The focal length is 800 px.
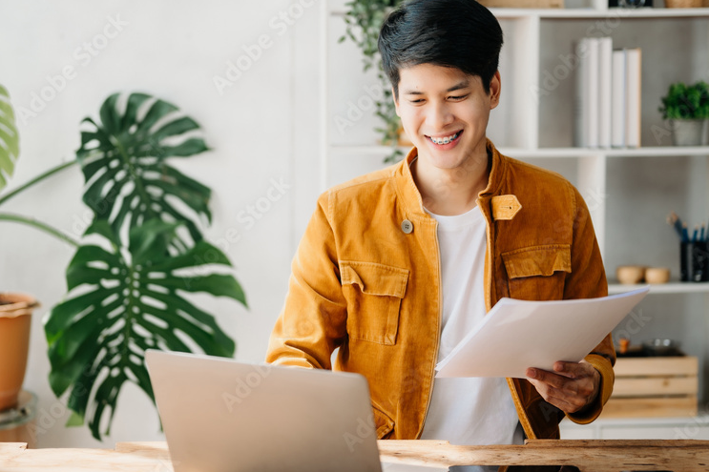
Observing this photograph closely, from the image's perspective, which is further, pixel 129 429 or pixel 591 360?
pixel 129 429

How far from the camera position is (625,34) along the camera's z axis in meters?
2.99

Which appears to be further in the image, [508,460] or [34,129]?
[34,129]

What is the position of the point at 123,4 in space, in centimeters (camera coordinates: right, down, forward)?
(-85, -85, 288)

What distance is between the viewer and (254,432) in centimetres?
105

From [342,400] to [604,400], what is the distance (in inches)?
28.4

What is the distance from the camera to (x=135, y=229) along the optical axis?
93.4 inches

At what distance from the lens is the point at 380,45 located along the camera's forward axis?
162cm

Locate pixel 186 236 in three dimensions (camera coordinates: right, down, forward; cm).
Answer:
(-63, 0, 295)

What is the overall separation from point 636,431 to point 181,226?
5.82ft

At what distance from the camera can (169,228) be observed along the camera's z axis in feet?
7.90

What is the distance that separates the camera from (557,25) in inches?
116

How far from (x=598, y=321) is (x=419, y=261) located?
0.50 metres

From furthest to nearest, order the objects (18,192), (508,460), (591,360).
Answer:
1. (18,192)
2. (591,360)
3. (508,460)

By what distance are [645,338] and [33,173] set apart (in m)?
2.38

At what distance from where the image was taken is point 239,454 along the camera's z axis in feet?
3.54

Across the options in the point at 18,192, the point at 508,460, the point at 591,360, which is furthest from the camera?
the point at 18,192

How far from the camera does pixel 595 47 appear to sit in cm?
273

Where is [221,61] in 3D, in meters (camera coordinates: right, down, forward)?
(-0.49, -0.65, 2.93)

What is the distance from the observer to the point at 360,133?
2.97 m

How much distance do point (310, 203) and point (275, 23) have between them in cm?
68

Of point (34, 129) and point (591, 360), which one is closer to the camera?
point (591, 360)

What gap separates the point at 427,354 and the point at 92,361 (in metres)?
1.23
